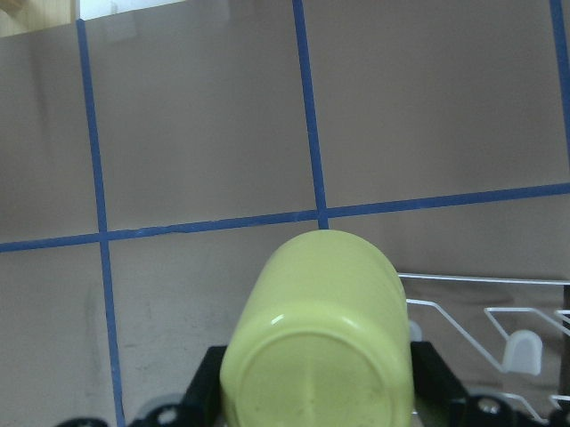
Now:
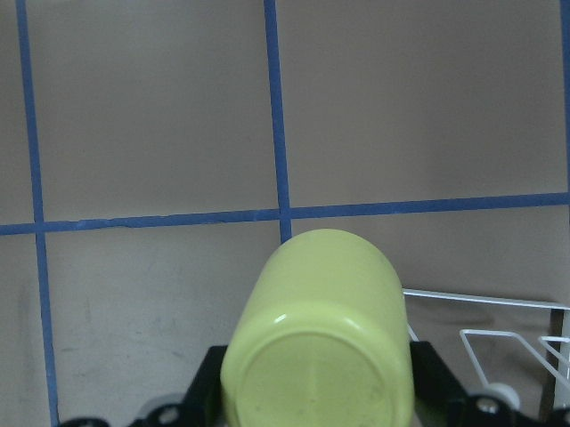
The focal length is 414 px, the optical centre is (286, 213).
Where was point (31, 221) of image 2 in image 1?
[96, 231]
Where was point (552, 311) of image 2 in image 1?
[565, 288]
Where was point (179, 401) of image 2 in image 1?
on the gripper
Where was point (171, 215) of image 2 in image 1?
[221, 220]
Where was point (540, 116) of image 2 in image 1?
[541, 117]
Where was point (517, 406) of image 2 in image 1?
[540, 373]
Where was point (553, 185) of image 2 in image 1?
[558, 176]
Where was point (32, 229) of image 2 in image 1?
[97, 239]
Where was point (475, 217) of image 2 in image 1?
[491, 208]
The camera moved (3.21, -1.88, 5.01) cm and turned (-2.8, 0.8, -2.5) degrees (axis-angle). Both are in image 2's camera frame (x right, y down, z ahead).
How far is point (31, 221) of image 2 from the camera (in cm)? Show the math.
Match in image 1: (96, 231)
Lens distortion: small
Corrected for the turn = (96, 231) rotated by (2.8, -0.8, 2.5) degrees = (89, 202)
Disparity in x = 89 - 31 = 58 px
Pixels from centre = 89 - 286 = -197 px
Depth = (focal length * move right - pixels from centre * move ahead) / disparity = (414 * 3.21 - (-197) * 5.01) / 58 = (1328.94 - (-986.97)) / 58 = 2315.91 / 58 = 39.9 cm
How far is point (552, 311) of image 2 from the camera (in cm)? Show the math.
Match in image 1: (565, 288)
Lens distortion: small
Corrected for the turn = (565, 288) rotated by (2.8, -0.8, 2.5) degrees = (551, 278)
Disparity in y = 278 - 311 = -33 px
Pixels from centre = 278 - 213 = 65 px
Depth = (focal length * move down - pixels from centre * move ahead) / disparity = (414 * (-1.88) - 65 * 5.01) / (-33) = (-778.32 - 325.65) / (-33) = -1103.97 / (-33) = 33.5 cm
